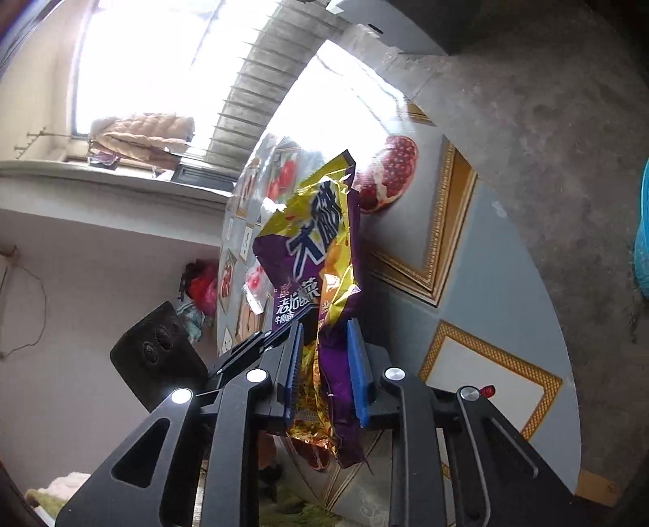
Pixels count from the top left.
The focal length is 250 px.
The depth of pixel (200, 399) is 2.9 inches.
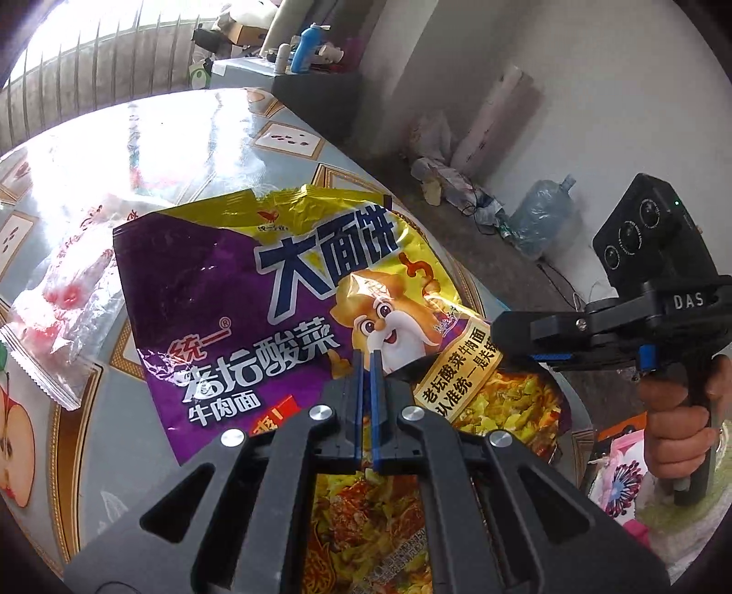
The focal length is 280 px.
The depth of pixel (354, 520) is 3.1 inches.
